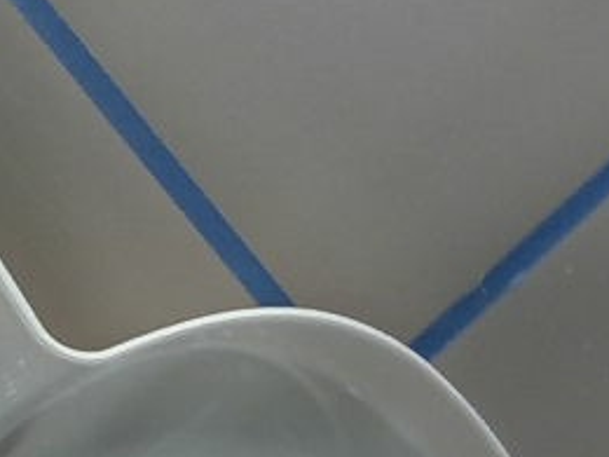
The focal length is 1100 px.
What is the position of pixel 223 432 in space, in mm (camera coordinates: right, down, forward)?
(-26, 66, 355)

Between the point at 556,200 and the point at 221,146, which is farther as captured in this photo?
the point at 556,200

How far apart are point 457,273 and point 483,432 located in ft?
0.180

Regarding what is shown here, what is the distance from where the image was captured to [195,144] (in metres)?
0.359

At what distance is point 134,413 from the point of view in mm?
345

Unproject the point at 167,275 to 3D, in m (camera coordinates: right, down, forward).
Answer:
(-0.045, 0.015, 0.354)

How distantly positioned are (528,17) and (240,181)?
12.2 centimetres

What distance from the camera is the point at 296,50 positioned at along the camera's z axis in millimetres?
372

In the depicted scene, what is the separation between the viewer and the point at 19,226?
0.339m

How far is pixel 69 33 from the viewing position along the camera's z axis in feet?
1.141

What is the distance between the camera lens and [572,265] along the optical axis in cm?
40.2

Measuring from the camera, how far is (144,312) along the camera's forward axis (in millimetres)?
351

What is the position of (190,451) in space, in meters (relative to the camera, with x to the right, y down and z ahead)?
(-0.037, 0.071, 0.351)

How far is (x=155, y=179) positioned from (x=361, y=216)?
72 mm

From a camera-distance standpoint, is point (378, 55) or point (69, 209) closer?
point (69, 209)

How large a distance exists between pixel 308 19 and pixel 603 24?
11.2 centimetres

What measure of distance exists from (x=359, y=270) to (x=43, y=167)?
0.112 meters

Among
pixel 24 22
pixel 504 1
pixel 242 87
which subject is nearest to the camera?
pixel 24 22

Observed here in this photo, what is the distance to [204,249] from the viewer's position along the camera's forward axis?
0.358 meters

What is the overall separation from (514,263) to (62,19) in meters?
0.177

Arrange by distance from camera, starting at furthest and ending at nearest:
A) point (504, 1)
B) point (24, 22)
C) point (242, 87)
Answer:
point (504, 1)
point (242, 87)
point (24, 22)

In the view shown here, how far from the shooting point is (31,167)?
0.341 meters

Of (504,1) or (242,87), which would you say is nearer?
(242,87)
